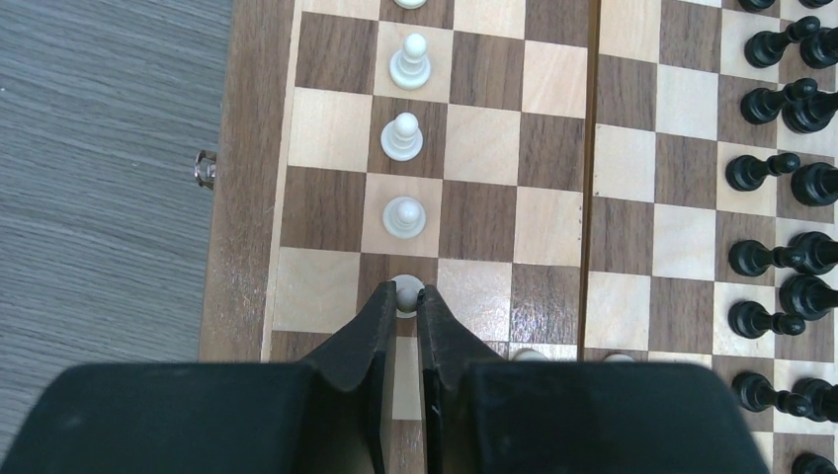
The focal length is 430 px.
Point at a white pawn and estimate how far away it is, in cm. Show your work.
Location: (408, 61)
Edge pixels: (390, 61), (429, 61)
Size in pixels = 429 - 390 = 39 px
True size: about 1.5 cm
Depth = focal length * true size / size in pixels = 430 * 1.5 / 39 = 16.5 cm
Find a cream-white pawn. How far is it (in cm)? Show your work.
Location: (402, 217)
Edge pixels: (394, 198), (413, 236)
Size in pixels = sqrt((413 - 394)^2 + (236 - 198)^2) = 42 px
True size: about 1.6 cm
Depth = focal length * true size / size in pixels = 430 * 1.6 / 42 = 16.4 cm
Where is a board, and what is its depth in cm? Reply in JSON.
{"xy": [676, 76], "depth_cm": 18.4}
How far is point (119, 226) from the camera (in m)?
0.174
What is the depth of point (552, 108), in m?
0.174
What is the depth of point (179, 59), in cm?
18.2
